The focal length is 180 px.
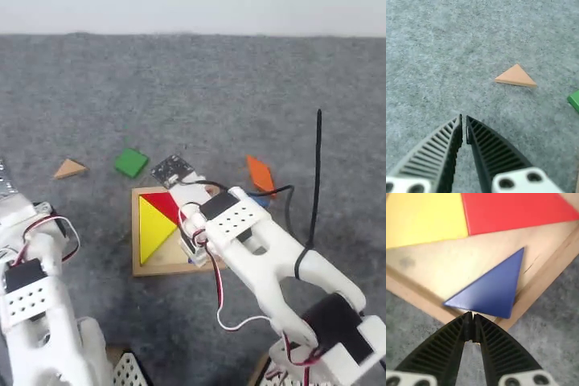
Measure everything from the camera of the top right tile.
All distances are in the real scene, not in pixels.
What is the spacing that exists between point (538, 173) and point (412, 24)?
213 mm

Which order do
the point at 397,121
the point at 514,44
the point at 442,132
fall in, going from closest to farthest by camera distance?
the point at 442,132 < the point at 397,121 < the point at 514,44

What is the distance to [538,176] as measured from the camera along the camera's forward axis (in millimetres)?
75

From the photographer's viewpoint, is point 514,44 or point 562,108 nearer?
point 562,108

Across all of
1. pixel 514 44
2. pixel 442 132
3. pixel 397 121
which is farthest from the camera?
pixel 514 44

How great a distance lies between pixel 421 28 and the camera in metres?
0.216

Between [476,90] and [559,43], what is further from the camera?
[559,43]

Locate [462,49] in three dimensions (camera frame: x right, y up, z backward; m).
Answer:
(-0.023, 0.053, -0.207)

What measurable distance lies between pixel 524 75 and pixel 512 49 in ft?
0.117

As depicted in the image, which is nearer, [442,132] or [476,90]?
[442,132]

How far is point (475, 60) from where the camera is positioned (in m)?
0.201

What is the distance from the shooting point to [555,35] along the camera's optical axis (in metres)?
0.218

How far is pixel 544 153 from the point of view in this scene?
166mm

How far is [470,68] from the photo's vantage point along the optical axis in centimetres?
19.7

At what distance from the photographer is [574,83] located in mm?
194

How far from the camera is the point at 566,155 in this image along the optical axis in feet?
0.544

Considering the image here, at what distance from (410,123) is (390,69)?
6.5cm

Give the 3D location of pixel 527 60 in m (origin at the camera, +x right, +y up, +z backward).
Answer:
(0.050, 0.040, -0.204)

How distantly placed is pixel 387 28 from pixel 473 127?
175 mm

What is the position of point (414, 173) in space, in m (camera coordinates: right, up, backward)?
(-0.030, -0.034, -0.080)

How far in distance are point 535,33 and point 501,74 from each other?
0.234ft

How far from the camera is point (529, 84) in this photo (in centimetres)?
19.2
